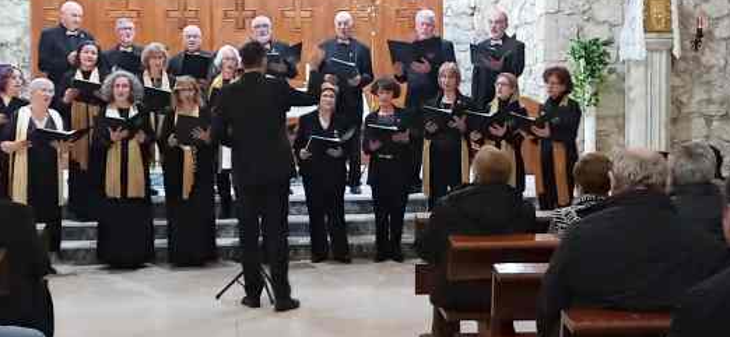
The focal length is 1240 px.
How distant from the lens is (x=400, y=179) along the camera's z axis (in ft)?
28.6

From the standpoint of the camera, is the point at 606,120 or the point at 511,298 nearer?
the point at 511,298

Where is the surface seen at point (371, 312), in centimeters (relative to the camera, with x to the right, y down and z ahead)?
(3, 81, 699)

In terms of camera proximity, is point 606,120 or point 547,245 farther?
point 606,120

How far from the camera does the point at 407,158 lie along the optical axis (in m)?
8.85

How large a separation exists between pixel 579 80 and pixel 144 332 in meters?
5.57

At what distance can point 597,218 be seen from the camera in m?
3.64

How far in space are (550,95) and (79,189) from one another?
353 cm

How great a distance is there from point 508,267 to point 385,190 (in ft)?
13.7

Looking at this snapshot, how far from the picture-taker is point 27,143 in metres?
8.51

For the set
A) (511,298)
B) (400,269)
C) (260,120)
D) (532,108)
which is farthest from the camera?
(532,108)

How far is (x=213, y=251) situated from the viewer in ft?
28.6

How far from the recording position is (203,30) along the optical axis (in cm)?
1298

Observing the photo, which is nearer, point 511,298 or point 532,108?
point 511,298

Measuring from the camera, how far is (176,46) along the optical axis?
12.9 meters

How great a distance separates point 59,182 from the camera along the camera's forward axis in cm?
882

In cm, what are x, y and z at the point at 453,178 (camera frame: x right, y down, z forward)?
(65, 7, 906)

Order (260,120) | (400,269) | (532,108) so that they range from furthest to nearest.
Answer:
1. (532,108)
2. (400,269)
3. (260,120)

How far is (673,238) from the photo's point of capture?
365 cm

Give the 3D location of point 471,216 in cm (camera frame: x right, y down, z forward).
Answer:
(46, 20, 535)

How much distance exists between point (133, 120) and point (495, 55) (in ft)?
10.1

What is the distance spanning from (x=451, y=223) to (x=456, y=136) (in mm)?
3713

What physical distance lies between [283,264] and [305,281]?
0.93m
